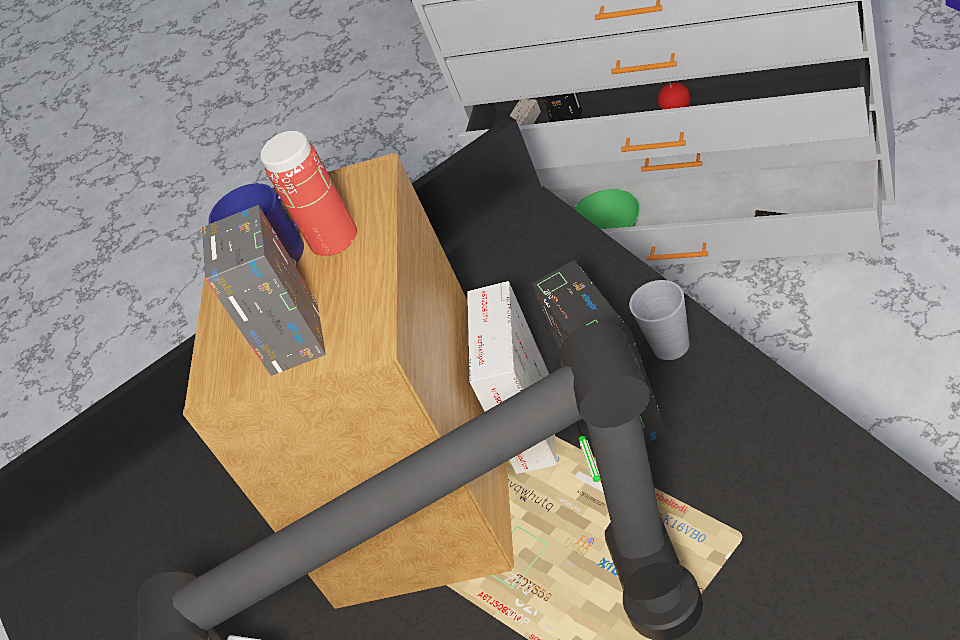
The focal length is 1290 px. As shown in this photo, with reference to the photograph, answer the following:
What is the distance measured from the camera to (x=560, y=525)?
1.70 meters

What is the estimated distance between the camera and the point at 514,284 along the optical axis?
2.03 metres

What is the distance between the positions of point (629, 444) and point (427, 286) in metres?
0.40

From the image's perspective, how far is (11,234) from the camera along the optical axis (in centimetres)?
373.7

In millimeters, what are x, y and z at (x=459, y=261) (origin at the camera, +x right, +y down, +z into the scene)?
(-33, -95, 2104)

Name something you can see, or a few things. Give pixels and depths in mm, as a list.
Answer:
- cup (660,306): 1828 mm
- screwdriver (588,456): 1746 mm

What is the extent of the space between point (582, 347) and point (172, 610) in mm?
510

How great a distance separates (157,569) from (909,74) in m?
2.07

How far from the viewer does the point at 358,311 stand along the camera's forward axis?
56.90 inches

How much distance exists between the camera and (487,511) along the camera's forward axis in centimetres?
161.0

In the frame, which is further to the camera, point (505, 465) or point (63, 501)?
point (63, 501)

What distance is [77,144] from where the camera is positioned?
155.61 inches

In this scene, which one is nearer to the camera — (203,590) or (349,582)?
(203,590)

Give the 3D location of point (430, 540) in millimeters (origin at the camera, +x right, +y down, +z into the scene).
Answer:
(-62, 276, 1619)

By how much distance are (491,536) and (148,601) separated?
1.465ft

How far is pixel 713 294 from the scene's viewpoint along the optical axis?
2.74 meters

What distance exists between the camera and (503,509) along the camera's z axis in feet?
5.58

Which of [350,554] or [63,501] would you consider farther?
[63,501]
